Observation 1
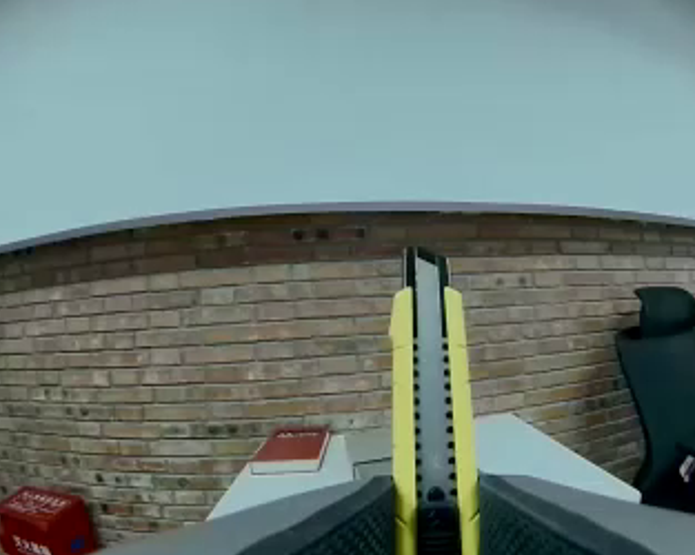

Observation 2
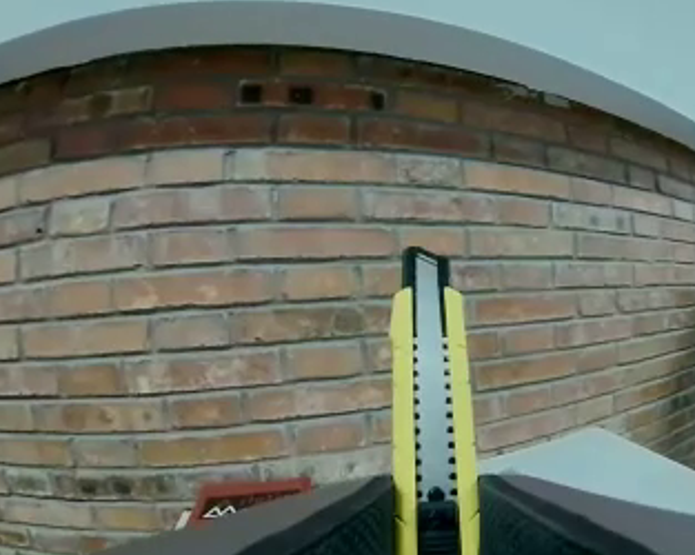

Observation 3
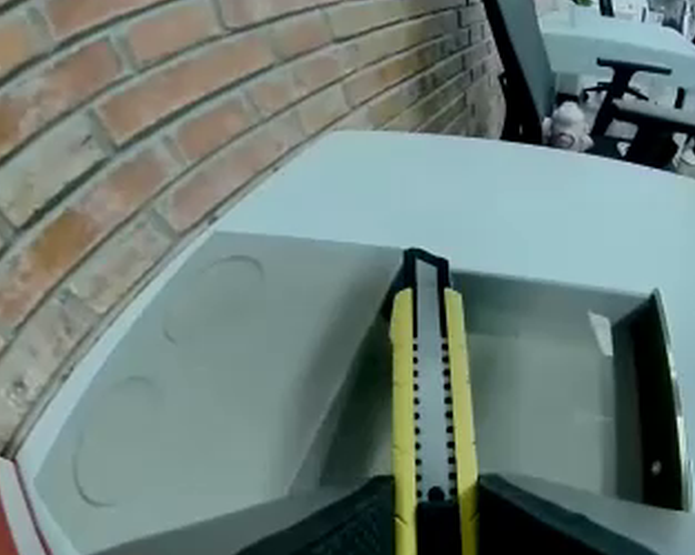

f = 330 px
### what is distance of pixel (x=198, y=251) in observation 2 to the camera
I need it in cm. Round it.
47

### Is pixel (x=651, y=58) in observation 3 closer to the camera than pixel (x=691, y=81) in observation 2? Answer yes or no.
no

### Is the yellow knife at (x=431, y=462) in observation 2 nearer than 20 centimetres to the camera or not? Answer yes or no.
yes

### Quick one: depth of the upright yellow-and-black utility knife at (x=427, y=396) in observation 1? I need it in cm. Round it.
11

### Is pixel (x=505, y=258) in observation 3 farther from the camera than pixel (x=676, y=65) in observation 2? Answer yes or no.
no

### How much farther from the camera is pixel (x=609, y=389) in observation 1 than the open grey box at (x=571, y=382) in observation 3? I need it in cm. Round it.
77

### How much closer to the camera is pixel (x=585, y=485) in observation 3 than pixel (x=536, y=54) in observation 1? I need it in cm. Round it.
83

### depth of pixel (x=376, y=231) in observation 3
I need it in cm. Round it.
30

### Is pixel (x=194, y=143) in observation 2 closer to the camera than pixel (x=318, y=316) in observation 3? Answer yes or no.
no

